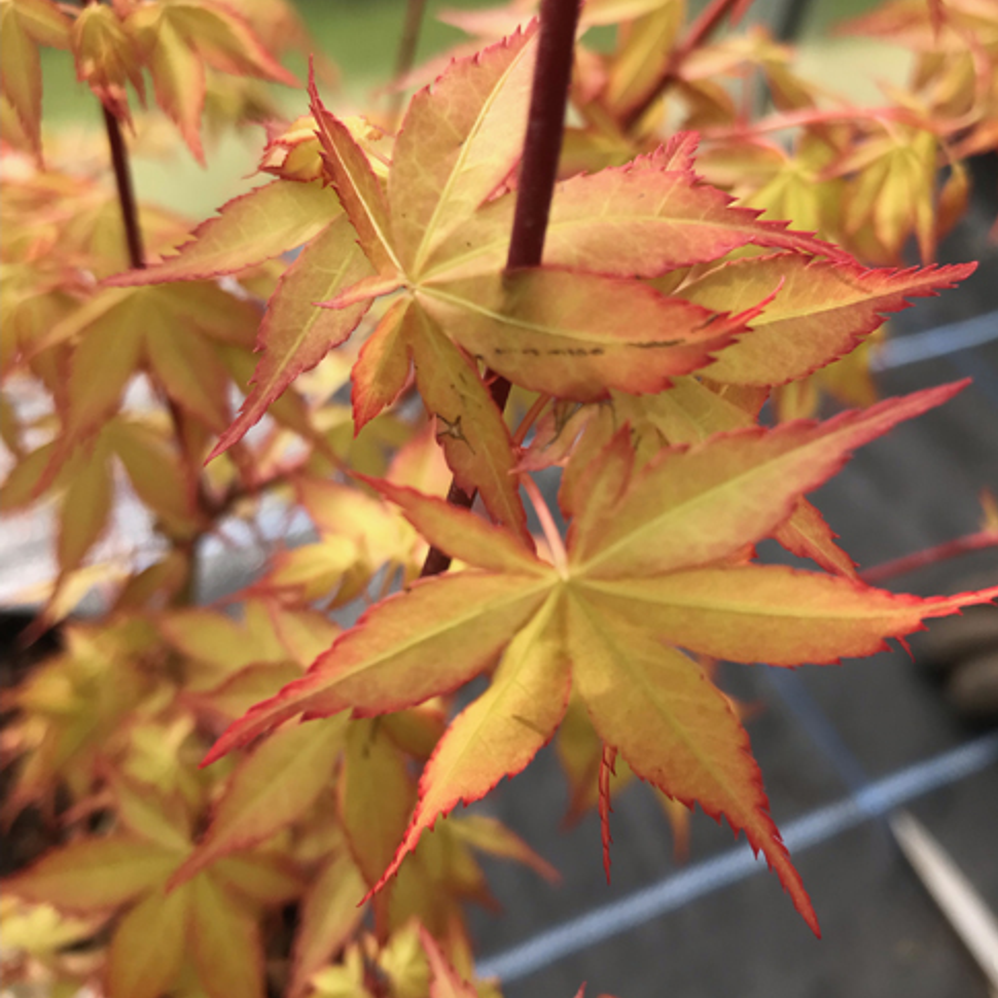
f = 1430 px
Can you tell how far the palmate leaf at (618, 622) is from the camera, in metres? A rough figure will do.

0.14

